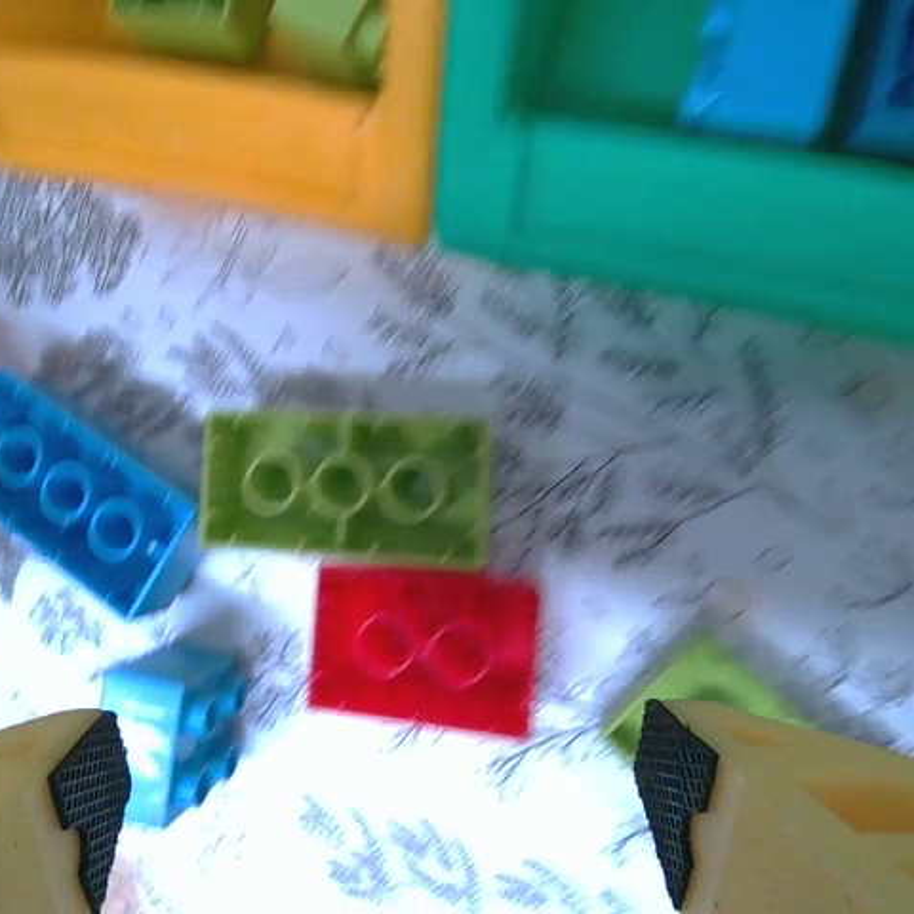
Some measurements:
Prompt: A speaker who always confuses left and right asks for 'the right one' of the red brick at (x=425, y=646) and the long blue brick at (x=69, y=494) in this picture. Which do they actually want, the red brick at (x=425, y=646) or the long blue brick at (x=69, y=494)?
Response: the long blue brick

Prompt: Approaching the small blue brick at (x=174, y=724) to sweep it over to the green brick at (x=345, y=488): come at it from the left or right, in camera terms?
Response: left

Prompt: Making a two-panel strip of the small blue brick at (x=174, y=724) and the green brick at (x=345, y=488) arranged as they are in the photo, which panel goes on the right, the green brick at (x=345, y=488) or the small blue brick at (x=174, y=724)?
Response: the green brick

Prompt: If the gripper is at the image centre, which way, left or right, must it move in the image to reach the long blue brick at (x=69, y=494)?
Response: left

Prompt: In pixel coordinates where y counts downward from the top row, which of the small blue brick at (x=174, y=724) or the long blue brick at (x=69, y=494) has the smaller y value?
Response: the long blue brick

